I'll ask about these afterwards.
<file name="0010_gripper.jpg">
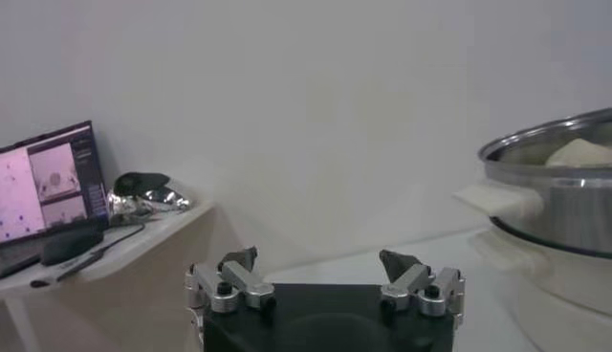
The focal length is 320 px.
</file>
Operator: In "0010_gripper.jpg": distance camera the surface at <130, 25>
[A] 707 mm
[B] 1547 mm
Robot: A
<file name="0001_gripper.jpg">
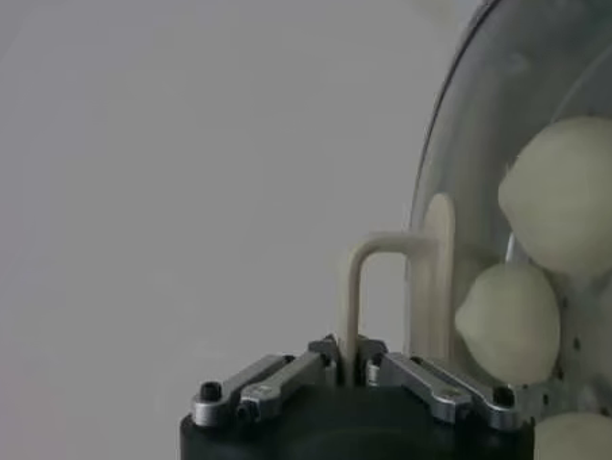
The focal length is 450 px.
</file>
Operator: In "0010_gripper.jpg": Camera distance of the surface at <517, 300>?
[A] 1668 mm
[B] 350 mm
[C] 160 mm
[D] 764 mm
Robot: B
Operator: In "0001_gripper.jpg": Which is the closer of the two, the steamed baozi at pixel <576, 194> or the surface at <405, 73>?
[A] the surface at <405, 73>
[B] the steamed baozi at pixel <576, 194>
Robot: B
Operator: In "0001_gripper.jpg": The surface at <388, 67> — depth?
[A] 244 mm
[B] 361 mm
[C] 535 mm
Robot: C
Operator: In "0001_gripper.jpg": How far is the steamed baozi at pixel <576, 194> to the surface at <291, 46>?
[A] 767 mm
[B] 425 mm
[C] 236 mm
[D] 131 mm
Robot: B
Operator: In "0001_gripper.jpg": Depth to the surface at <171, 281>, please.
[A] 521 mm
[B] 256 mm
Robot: A
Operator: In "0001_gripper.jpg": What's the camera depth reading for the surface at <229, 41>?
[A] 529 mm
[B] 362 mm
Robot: A
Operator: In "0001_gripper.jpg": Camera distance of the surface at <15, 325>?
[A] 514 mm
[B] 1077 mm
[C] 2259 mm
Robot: A
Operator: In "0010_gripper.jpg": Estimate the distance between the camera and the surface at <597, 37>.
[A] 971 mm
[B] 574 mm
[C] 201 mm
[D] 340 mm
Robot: B
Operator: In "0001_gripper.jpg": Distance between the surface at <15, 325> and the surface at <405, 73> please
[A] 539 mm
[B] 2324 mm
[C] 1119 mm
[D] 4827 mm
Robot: A
